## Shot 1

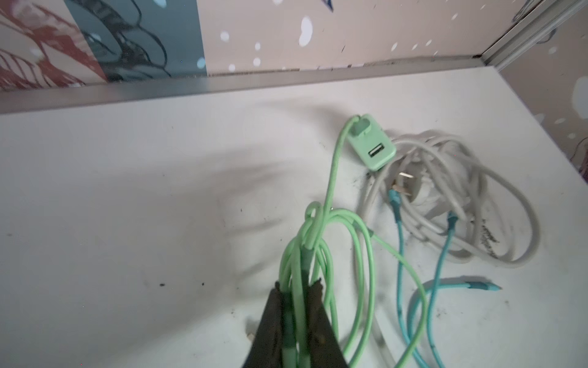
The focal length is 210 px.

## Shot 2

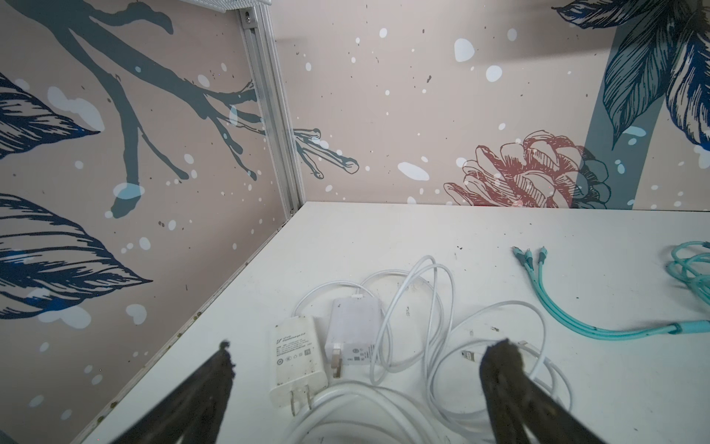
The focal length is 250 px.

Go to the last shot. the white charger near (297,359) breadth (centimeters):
4
